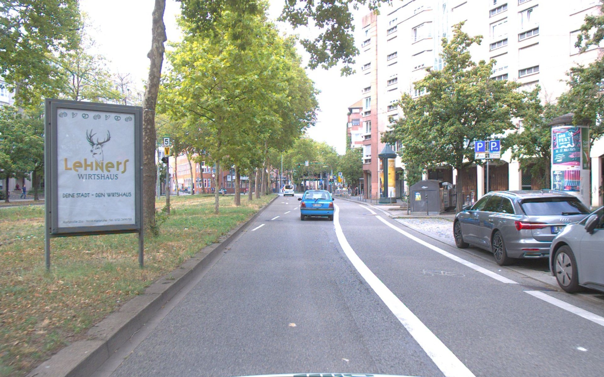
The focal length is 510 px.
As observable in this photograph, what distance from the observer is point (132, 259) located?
352 inches

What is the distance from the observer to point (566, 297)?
7.25m

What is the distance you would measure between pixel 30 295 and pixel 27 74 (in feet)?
82.4

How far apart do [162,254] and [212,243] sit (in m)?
2.23

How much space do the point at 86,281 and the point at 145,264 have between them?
1.38 metres

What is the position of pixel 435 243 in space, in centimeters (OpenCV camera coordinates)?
(369, 157, 1453)

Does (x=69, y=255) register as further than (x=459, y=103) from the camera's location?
No

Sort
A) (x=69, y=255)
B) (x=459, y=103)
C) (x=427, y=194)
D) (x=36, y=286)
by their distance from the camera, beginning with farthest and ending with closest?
1. (x=427, y=194)
2. (x=459, y=103)
3. (x=69, y=255)
4. (x=36, y=286)

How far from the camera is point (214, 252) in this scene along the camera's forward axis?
10.9 meters

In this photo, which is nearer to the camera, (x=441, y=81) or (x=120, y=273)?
(x=120, y=273)

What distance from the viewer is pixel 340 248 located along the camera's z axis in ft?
42.1

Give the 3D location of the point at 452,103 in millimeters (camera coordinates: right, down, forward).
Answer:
(7066, -3794, 24727)

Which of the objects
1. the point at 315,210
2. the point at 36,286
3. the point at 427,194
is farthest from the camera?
the point at 427,194

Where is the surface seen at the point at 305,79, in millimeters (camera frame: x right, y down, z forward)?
(-80, -8913, 44816)

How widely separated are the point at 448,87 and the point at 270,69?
10.5m

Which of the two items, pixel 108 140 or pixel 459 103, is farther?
pixel 459 103

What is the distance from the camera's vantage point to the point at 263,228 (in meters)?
19.0

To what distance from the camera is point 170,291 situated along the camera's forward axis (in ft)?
22.4

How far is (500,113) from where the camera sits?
24707 millimetres

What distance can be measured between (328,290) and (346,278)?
98 cm

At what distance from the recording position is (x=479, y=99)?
79.1 feet

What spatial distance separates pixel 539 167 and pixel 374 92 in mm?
28915

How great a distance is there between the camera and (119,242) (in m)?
11.4
